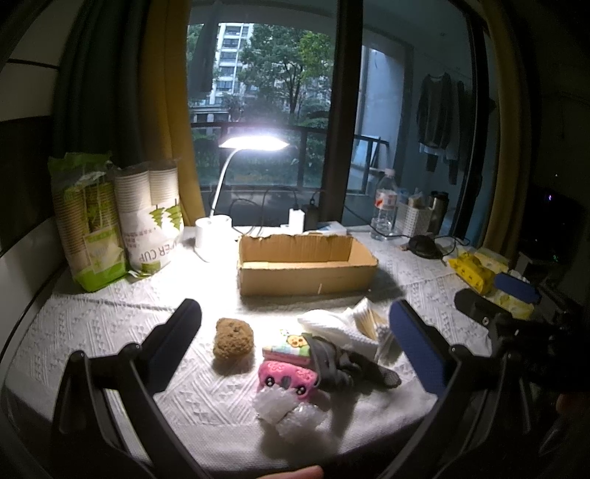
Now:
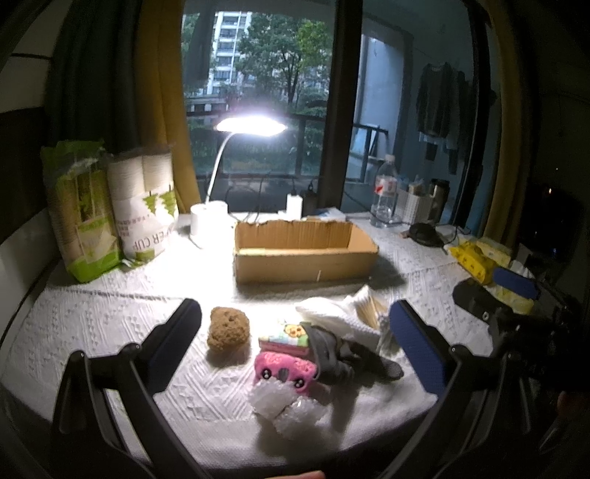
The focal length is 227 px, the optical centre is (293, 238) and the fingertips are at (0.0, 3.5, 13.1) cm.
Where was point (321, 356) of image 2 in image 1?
[321, 365]
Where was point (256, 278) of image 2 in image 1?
[259, 290]
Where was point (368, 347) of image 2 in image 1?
[366, 357]
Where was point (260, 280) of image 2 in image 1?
[263, 292]
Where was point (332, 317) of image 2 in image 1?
[332, 328]
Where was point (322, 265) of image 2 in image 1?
[323, 278]
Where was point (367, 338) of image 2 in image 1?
[365, 348]
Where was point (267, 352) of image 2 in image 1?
[270, 361]
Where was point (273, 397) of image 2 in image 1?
[276, 403]
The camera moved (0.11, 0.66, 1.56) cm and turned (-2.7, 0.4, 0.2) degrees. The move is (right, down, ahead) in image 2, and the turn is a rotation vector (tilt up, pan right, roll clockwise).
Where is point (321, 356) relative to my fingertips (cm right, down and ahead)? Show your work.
Same point in image 1: (321, 365)
Lens distortion: too large to triangulate
Estimated depth ≈ 21.5 cm
Right of the camera ≈ 3.0 cm
Down from the camera ≈ 12.6 cm
Offset = (right, down, depth) - fingertips = (3.0, 12.6, 21.5) - (0.0, 3.5, 13.1) = (3.0, 9.1, 8.4) cm
Is that point where the fingertips would close? no
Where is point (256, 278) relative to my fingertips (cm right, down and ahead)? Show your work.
Same point in image 1: (259, 290)
Lens distortion: small
Corrected for the turn = (259, 290) rotated by (2.7, -0.4, -0.2) degrees = (258, 279)
Parallax in x = 258 - 256 = 2 px, too small to triangulate
Estimated depth ≈ 37.6 cm
Right of the camera ≈ -6.3 cm
Down from the camera ≈ 6.8 cm
Offset = (right, down, depth) - fingertips = (-6.3, 6.8, 37.6) - (0.0, 3.5, 13.1) = (-6.3, 3.3, 24.5) cm
Is that point where the fingertips would close? no
